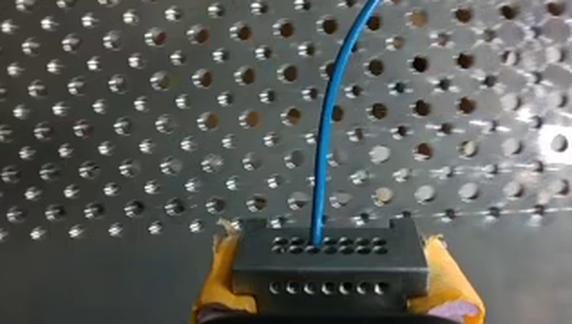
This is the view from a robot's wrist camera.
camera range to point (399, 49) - 24.6 cm
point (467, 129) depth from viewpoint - 24.4 cm
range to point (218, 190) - 26.2 cm
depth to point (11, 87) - 27.2 cm
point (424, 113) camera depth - 25.0 cm
